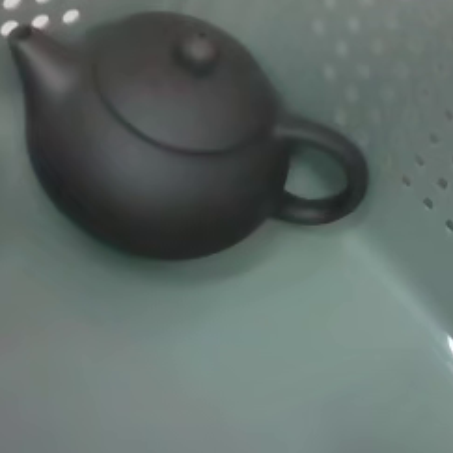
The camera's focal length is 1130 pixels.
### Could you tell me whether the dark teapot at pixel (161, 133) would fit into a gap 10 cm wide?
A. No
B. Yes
B. Yes

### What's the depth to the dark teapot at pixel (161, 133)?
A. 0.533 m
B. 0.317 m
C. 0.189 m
B. 0.317 m

